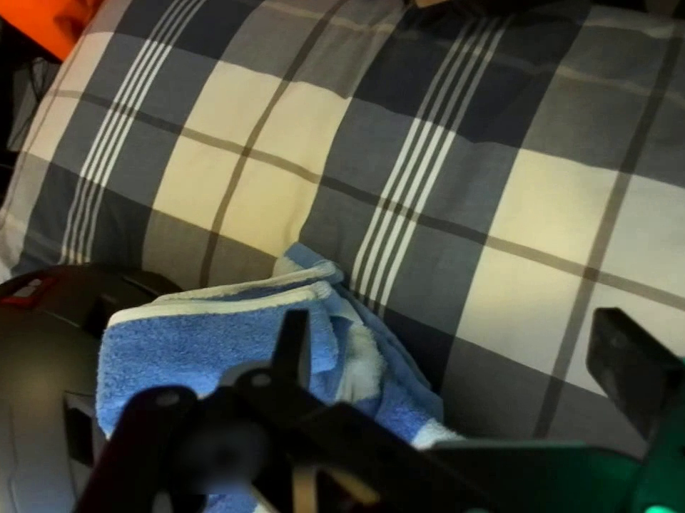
1. Pixel column 519, row 437 nearer to the lens than pixel column 19, row 171?
Yep.
2. how far apart pixel column 354, row 130 and pixel column 661, row 122
(in centimeters)
It comes to 23.8 centimeters.
3. distance camera pixel column 608, row 65
(in centimeters)
Close to 41.2 centimeters.
4. Depth-wise, which is further back, pixel column 333, row 136 or pixel column 661, row 122?
It's pixel column 333, row 136.
5. Can you estimate how far pixel column 608, row 65 is from pixel column 333, row 136 in centimeters?
approx 22.9 centimeters
6. how far away is pixel column 18, row 376 from the camera in this shot
(in centimeters)
About 36.3 centimeters from the camera.
